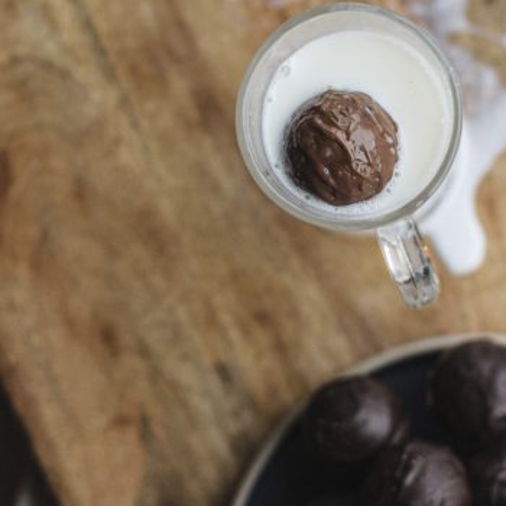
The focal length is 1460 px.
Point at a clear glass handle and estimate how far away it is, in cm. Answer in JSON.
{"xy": [408, 262], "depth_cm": 53.5}
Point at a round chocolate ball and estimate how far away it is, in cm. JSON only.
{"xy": [341, 146], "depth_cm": 51.4}
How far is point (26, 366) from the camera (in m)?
0.629
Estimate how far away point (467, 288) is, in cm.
62.4
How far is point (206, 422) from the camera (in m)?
0.624
